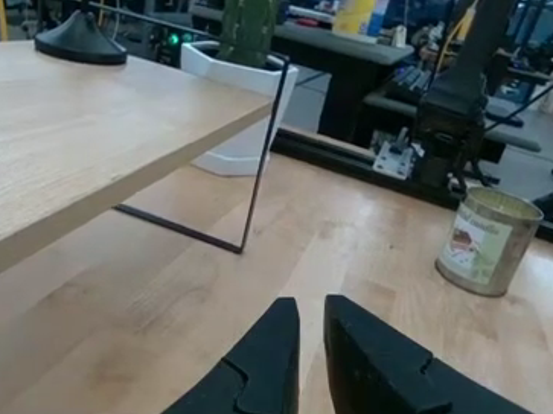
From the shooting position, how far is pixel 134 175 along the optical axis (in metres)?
0.210

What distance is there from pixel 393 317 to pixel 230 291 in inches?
5.57

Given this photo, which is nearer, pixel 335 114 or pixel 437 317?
pixel 437 317

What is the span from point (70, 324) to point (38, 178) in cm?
17.3

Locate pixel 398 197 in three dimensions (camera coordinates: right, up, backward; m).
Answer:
(0.172, 0.013, -0.707)

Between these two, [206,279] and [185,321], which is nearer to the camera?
[185,321]

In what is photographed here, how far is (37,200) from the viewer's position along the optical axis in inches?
6.59

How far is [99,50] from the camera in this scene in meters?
0.366

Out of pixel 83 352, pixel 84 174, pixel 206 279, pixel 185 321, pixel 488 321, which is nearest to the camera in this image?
pixel 84 174

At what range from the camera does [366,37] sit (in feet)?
3.933

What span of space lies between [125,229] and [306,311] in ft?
0.605

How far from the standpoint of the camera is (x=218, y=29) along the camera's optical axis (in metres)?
1.066

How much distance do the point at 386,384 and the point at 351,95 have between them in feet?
3.482

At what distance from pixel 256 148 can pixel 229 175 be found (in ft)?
0.162

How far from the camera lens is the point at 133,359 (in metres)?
0.307

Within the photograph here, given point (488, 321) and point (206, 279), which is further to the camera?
point (488, 321)

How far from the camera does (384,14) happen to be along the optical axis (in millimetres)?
1209

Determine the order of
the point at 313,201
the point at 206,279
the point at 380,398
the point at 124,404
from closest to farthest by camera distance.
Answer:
the point at 380,398
the point at 124,404
the point at 206,279
the point at 313,201

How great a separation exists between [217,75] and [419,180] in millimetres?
341

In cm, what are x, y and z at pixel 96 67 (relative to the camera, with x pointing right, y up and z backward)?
(-12.9, 10.0, -35.4)

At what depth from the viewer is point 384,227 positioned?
597 mm

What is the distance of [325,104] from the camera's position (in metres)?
1.109

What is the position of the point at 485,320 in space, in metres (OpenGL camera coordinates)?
(0.191, -0.104, -0.453)
